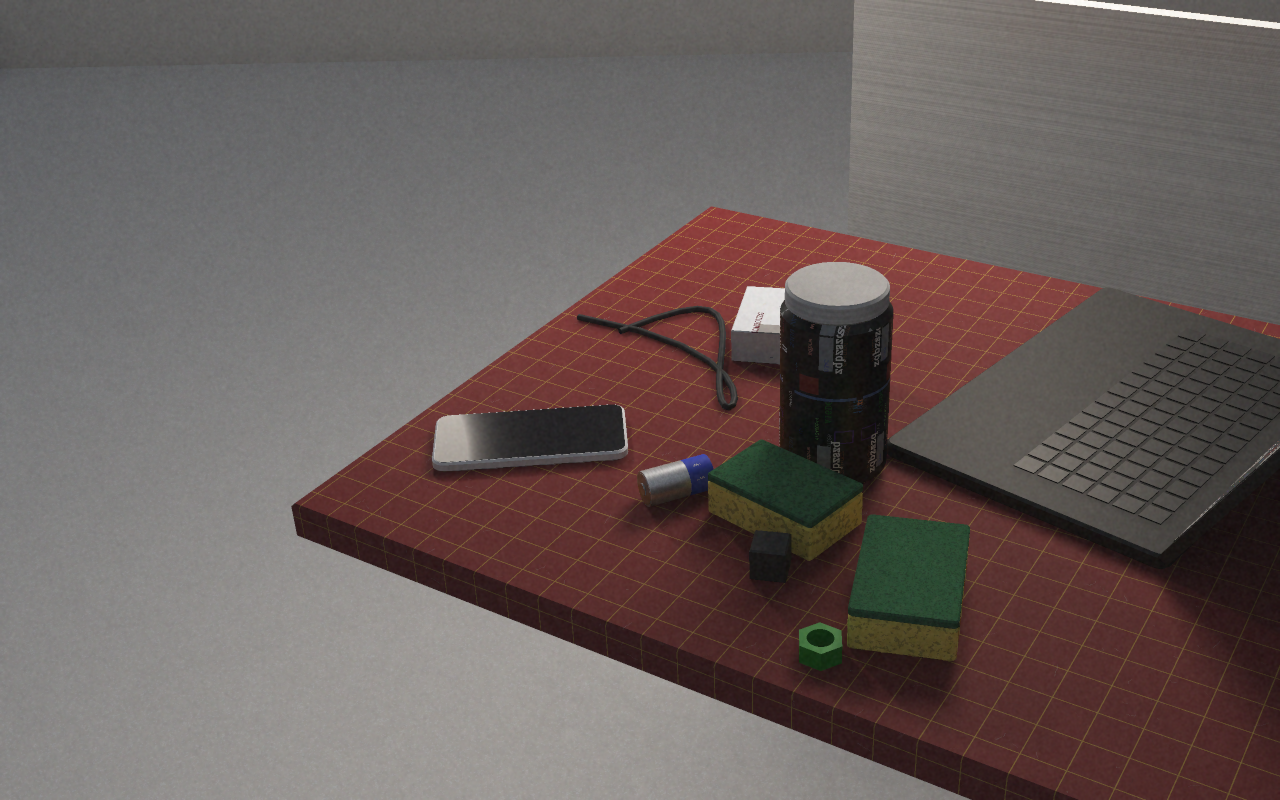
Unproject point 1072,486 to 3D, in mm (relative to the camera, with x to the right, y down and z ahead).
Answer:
(298, 60, 1031)

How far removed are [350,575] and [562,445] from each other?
1479 mm

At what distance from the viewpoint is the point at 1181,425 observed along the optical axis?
1091 mm

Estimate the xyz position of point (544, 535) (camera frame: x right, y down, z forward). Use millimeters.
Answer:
(-66, 93, 1031)

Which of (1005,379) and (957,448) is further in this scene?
(1005,379)

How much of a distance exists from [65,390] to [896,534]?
2.53m

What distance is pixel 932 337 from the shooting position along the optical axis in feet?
4.10

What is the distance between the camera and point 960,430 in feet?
3.61

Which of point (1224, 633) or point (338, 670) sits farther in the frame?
point (338, 670)

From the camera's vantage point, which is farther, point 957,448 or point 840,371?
point 957,448

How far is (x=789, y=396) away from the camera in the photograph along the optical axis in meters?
1.04

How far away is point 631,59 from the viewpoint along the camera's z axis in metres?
4.79

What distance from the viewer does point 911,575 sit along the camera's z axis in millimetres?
923

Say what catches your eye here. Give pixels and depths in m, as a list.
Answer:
- sponge [909, 587]: 0.913 m
- battery [674, 480]: 1.045 m

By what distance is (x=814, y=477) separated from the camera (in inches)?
40.07

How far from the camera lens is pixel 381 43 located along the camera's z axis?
4.86 metres

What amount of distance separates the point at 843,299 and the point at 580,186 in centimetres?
296.9

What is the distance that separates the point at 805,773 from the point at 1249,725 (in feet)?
4.18
